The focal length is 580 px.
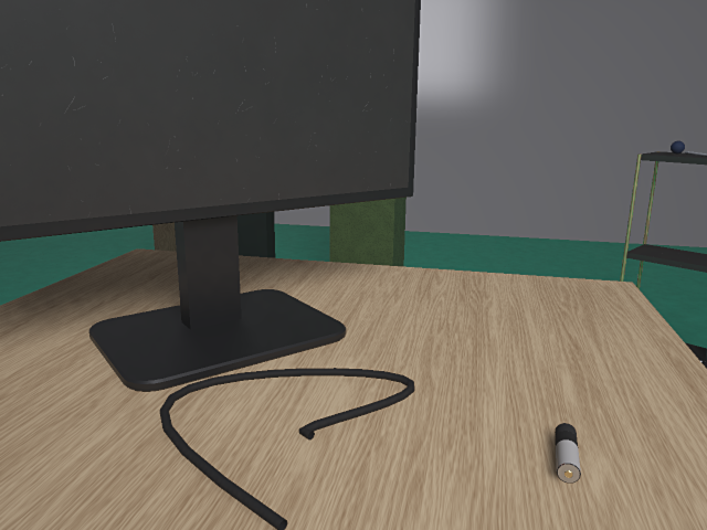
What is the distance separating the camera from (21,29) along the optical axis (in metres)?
0.427

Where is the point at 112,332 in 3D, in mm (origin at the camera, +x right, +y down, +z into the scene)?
(-236, 66, 563)

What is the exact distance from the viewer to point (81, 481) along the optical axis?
1.175ft

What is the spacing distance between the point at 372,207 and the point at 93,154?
2.290 m

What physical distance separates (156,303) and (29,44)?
32.3 centimetres

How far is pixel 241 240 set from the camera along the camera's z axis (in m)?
1.778

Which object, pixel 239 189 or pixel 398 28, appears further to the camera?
pixel 398 28

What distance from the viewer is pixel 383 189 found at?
26.21 inches

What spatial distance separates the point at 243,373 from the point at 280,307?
157mm

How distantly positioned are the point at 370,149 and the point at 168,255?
1.337 feet

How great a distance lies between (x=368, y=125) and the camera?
0.633 m

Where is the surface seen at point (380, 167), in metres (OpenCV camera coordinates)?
(0.031, -0.111, 0.656)

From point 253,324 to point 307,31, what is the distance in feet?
0.970

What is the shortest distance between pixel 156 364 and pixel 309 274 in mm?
330

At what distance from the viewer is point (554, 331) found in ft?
1.987

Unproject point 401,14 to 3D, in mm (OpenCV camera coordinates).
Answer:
(52, -271, 626)

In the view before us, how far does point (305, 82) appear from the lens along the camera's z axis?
1.888ft

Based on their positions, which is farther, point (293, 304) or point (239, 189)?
point (293, 304)

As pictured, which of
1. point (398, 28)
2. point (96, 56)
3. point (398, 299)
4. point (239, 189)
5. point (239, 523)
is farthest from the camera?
point (398, 299)

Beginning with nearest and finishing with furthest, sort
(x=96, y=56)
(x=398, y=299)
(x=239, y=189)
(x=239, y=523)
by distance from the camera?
1. (x=239, y=523)
2. (x=96, y=56)
3. (x=239, y=189)
4. (x=398, y=299)

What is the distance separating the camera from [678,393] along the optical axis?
0.478m

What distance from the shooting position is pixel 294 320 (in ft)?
1.970
